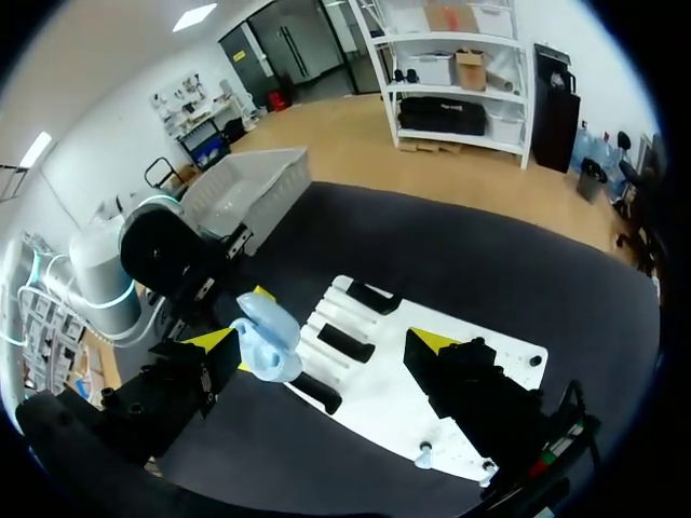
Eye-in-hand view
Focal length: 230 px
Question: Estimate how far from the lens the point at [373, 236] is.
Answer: 0.34 meters

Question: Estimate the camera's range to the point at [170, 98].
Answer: 2.55 meters

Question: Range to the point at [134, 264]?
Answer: 0.13 meters

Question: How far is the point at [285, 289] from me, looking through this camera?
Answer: 0.33 meters

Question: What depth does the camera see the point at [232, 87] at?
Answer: 3.42 meters

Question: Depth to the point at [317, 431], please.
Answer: 0.20 meters

